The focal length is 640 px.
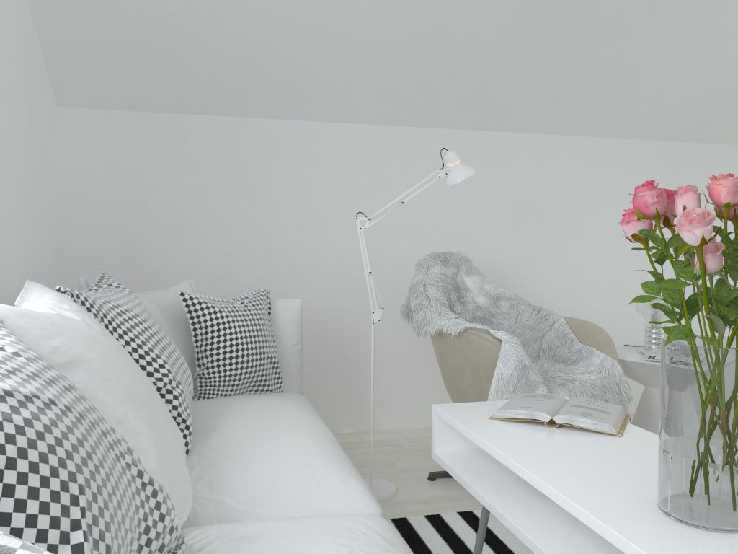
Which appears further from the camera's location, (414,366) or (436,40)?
(414,366)

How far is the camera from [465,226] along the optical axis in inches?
138

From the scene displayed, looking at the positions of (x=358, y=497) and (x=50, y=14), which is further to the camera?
(x=50, y=14)

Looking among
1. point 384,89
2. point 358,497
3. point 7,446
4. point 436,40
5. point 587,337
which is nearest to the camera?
point 7,446

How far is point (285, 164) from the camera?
325 centimetres

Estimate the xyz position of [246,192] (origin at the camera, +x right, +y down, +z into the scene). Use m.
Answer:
(-0.62, -0.42, 3.20)

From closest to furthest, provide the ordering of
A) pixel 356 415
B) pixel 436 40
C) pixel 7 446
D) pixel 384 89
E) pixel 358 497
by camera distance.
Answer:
pixel 7 446 < pixel 358 497 < pixel 436 40 < pixel 384 89 < pixel 356 415

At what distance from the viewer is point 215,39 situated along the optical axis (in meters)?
2.75

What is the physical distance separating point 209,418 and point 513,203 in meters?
2.26

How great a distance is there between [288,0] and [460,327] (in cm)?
150

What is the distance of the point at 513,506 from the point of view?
150 centimetres

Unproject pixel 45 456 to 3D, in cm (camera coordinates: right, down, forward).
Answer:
(-38, 21, 74)

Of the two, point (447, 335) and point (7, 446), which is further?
point (447, 335)

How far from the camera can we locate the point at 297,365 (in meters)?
2.59

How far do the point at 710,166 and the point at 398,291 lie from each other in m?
2.10

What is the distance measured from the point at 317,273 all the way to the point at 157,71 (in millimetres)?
1218

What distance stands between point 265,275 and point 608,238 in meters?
2.00

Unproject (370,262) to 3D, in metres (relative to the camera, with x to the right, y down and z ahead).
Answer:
(0.01, -0.08, 3.38)

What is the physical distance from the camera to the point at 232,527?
1217 mm

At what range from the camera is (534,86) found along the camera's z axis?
3.25m

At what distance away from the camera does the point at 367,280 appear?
8.28 ft

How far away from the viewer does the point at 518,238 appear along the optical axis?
141 inches

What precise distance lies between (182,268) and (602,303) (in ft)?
7.76
